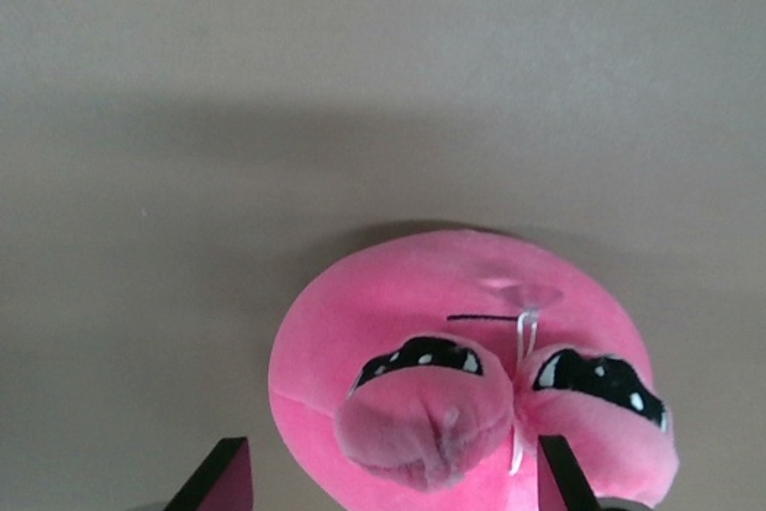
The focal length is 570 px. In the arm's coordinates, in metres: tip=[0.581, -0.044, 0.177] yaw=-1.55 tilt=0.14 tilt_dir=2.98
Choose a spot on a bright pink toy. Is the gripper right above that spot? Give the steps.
Bright pink toy: at (442, 348)
Where the gripper would land: (399, 407)
Gap right in the image ≈ 0.015 m
Gap up in the image ≈ 0.011 m
Image right, in the arm's axes = (cos(yaw), sin(yaw)) = (cos(-1.55), sin(-1.55)) = (0.021, -1.000)
Image up, in the arm's axes = (-sin(yaw), cos(yaw)) = (1.000, 0.021)
Move = gap right × image right + gap up × image up = 0.015 × (0.021, -1.000) + 0.011 × (1.000, 0.021) = (0.011, -0.015) m
New position = tip + move = (0.581, -0.044) + (0.011, -0.015) = (0.592, -0.059) m
Distance to move = √(0.011² + (-0.015)²) = 0.019 m
Lined up (within 0.02 m)? 0.019 < 0.02, so yes
